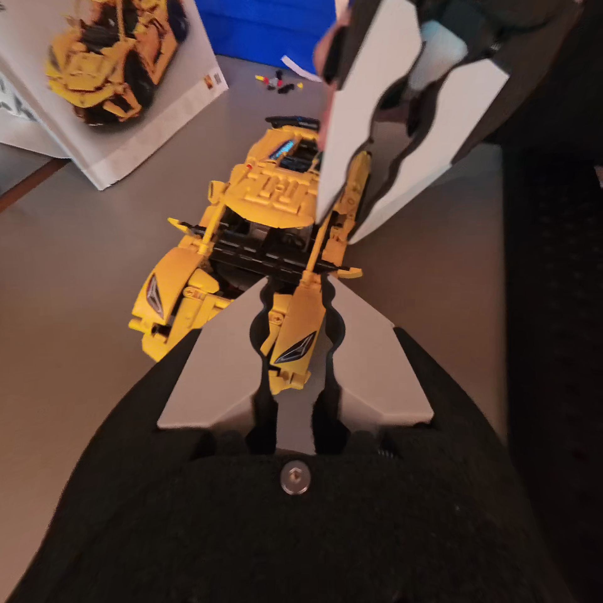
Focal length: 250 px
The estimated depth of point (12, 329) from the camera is 0.203 meters.
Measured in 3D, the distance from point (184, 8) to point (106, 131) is 0.207 meters.
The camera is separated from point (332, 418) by 0.182 meters.
